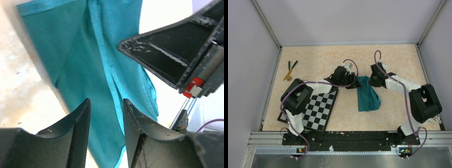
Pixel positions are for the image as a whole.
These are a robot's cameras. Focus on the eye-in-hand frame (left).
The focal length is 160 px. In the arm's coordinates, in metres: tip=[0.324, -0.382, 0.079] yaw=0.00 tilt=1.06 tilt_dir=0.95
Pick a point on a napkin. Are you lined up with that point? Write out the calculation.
Napkin: at (96, 57)
Going straight down, the gripper lands at: (72, 95)
Offset right in the picture ~ 0.030 m
Offset up in the picture ~ 0.048 m
Picture right, in the arm's axes = (cos(yaw), sin(yaw)) = (cos(0.00), sin(0.00)) = (1.000, 0.000)
Picture up, in the arm's axes = (-sin(yaw), cos(yaw)) = (0.000, 1.000)
Move = offset right * picture right + offset up * picture up = 0.030 * (1.000, 0.000) + 0.048 * (0.000, 1.000) = (0.030, 0.048) m
New position = tip + move = (0.324, -0.382) + (0.030, 0.048) = (0.354, -0.334) m
Length of the move = sqrt(0.030**2 + 0.048**2) = 0.057 m
Lined up (within 0.02 m)? 0.057 >= 0.02, so no
